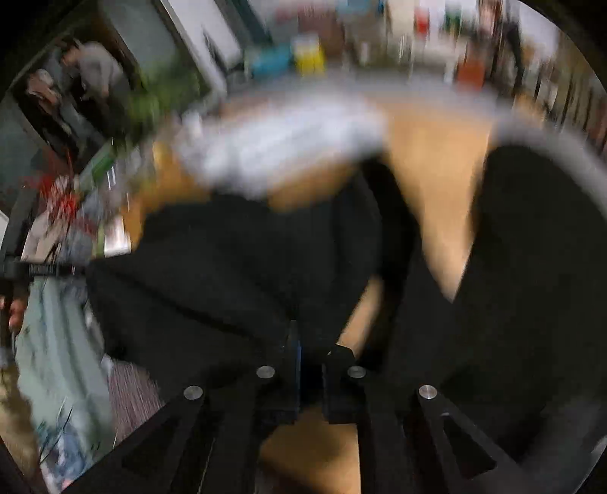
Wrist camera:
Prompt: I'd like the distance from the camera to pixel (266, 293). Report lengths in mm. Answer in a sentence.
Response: The depth is 211 millimeters.

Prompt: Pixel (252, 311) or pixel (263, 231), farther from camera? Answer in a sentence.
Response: I think pixel (263, 231).

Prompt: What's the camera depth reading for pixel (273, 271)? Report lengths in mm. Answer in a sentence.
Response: The depth is 220 millimeters.

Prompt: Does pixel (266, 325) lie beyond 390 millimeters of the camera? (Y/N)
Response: N

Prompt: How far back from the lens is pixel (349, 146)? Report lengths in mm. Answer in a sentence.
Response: Pixel (349, 146) sits about 346 millimeters away.

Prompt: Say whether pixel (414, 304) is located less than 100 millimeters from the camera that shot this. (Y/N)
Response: N

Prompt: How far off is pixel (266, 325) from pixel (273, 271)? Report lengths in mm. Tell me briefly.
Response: 53 millimeters

